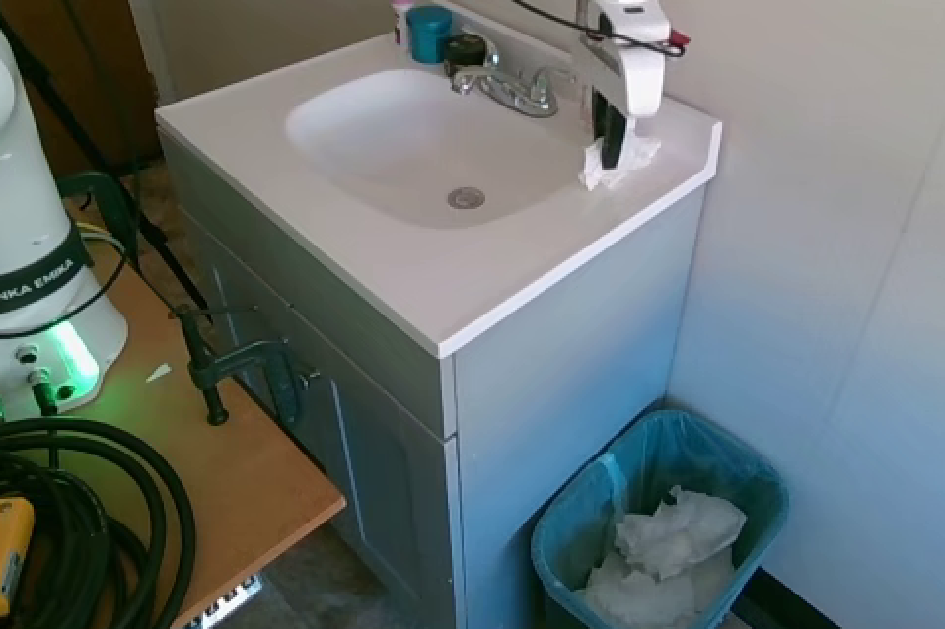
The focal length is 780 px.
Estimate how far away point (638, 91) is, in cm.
81.6
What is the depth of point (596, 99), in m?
0.939
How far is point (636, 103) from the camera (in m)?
0.820
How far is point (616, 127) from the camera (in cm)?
90.5
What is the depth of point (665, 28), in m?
0.807
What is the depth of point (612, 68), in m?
0.852
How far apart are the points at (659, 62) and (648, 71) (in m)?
0.017
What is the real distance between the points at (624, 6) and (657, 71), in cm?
7.9
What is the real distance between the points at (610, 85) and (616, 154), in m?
0.099
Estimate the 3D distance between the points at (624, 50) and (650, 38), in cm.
2.9
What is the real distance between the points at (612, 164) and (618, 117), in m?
0.067
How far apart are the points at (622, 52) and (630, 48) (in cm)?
1.1
